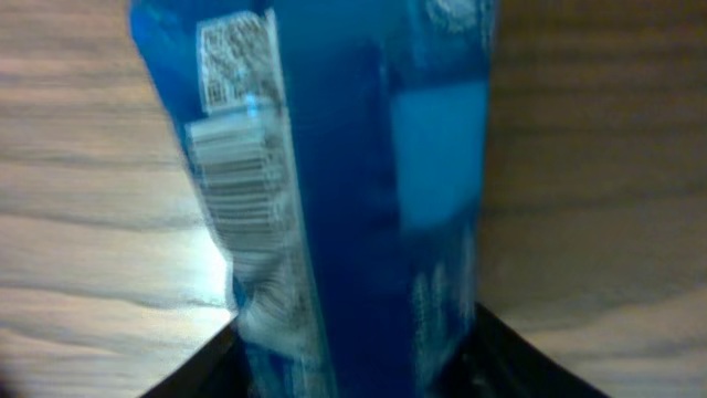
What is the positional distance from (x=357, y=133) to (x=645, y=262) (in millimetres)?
84

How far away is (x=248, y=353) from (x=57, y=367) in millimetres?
93

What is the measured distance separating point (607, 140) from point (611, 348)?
0.062 metres

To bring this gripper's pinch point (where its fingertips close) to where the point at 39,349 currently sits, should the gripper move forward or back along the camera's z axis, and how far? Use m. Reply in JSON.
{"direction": "forward", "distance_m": 0.019}

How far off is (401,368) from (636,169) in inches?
2.61

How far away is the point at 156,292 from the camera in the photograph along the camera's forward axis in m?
0.100

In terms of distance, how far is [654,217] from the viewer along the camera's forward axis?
8.2 cm

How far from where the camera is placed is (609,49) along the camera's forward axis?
2.67 inches

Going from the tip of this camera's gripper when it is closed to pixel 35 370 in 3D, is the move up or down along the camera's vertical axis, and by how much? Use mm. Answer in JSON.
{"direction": "down", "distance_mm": 23}

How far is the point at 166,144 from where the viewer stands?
8.1cm

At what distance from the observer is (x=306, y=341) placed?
6.1cm

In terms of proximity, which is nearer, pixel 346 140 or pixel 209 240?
pixel 346 140

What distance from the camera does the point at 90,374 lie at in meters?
0.117

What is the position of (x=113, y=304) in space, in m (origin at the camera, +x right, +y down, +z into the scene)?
(-0.069, 0.031, 0.103)

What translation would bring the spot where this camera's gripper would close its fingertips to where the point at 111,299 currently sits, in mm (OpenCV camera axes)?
(-69, -6, 8)

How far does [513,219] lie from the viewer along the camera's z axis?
84 millimetres

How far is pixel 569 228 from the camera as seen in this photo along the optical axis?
0.277 ft

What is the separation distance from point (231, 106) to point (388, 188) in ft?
0.088

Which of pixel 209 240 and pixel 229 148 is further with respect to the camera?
pixel 209 240

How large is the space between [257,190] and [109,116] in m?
0.049

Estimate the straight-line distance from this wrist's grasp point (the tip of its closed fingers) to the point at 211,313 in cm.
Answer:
4.0

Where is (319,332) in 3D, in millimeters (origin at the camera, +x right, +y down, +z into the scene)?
(-5, 23, 60)

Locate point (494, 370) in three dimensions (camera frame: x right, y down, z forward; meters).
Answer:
(0.027, 0.033, 0.068)

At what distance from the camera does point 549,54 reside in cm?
6.9

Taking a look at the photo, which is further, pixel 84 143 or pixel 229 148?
pixel 84 143
